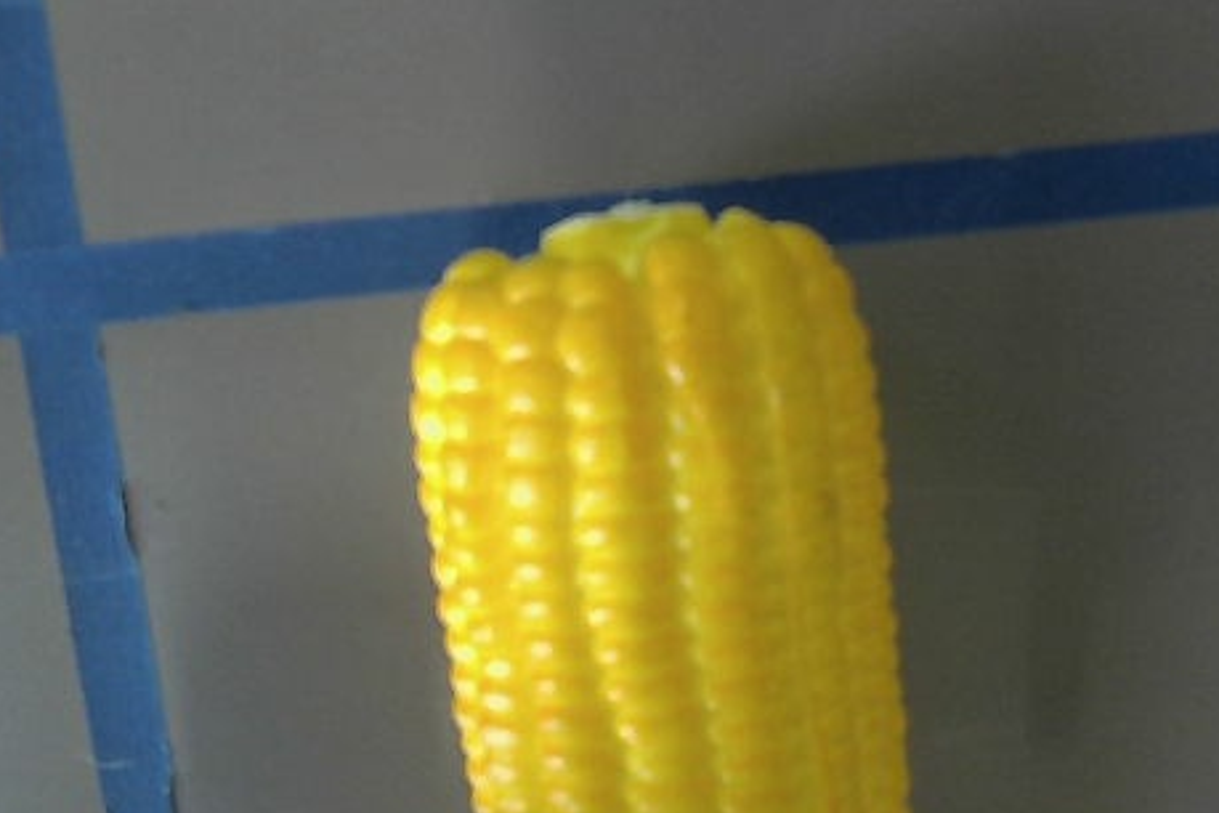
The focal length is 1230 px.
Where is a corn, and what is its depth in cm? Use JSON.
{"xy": [644, 413], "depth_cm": 11.7}
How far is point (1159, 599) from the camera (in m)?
0.174
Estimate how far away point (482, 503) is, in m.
0.121
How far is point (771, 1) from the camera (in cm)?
15.6
